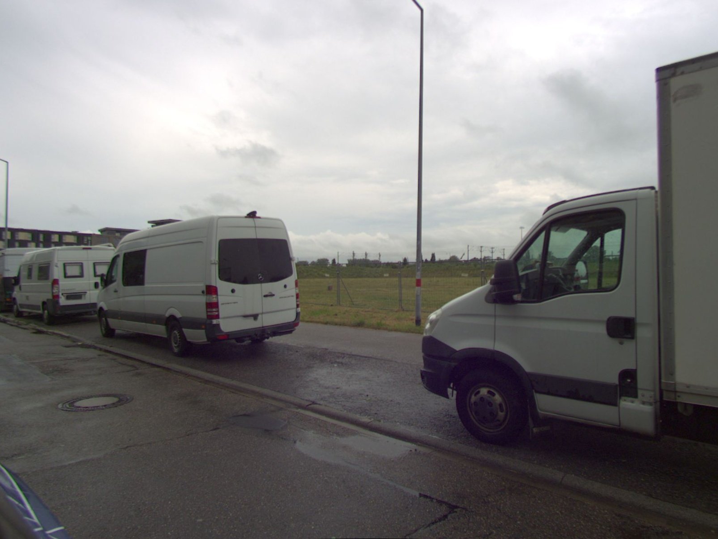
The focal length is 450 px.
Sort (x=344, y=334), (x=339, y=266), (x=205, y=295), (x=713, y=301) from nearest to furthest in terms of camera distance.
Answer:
(x=713, y=301) < (x=205, y=295) < (x=344, y=334) < (x=339, y=266)

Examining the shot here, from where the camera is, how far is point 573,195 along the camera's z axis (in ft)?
11.7

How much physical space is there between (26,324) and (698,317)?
715 inches

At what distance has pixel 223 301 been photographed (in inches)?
309

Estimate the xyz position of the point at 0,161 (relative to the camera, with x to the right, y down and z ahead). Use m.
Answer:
(-21.90, -6.44, 28.05)

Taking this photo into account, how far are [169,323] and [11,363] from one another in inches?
102

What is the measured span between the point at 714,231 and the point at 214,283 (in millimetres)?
6900

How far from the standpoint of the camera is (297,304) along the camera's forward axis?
29.3 feet

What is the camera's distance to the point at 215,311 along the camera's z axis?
782 centimetres

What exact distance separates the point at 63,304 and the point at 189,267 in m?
8.80

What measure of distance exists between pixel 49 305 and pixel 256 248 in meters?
10.0

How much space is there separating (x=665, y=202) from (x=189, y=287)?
7.36 m

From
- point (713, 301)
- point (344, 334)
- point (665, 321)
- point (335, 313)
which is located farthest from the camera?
point (335, 313)

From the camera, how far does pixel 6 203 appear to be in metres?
28.2

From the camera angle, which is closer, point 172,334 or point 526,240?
point 526,240

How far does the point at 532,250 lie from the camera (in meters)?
3.85

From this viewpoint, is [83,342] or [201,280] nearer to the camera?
[201,280]

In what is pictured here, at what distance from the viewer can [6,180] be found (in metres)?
28.2

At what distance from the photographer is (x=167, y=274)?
29.0 ft

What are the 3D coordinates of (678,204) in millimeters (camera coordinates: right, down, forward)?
(2140, -421, 2933)

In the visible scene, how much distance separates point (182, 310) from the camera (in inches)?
330

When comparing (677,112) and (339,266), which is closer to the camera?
(677,112)

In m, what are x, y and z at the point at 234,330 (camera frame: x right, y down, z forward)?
(-2.19, 1.04, 7.93)
